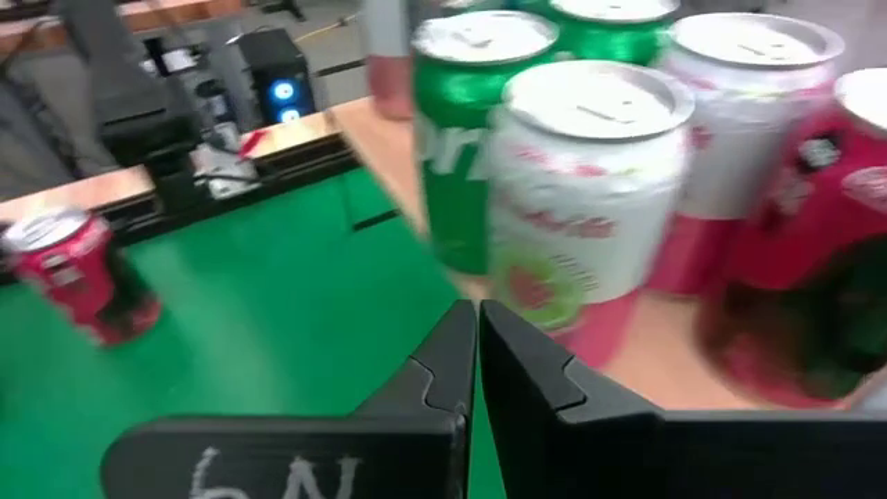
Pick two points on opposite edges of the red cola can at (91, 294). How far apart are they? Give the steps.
True size ≈ 12.4 cm
Opposite edges: (39, 215), (123, 342)
Size in pixels = √((123 - 39)² + (342 - 215)²) = 152 px
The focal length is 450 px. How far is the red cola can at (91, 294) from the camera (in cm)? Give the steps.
Distance from the camera = focal length · true size / size in pixels = 450 · 12.4 / 152 = 36.7 cm
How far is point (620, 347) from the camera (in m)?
0.208
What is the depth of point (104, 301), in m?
0.370
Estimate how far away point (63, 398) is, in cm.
37.1
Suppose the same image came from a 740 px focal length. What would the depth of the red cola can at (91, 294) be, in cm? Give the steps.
Distance from the camera = focal length · true size / size in pixels = 740 · 12.4 / 152 = 60.4 cm
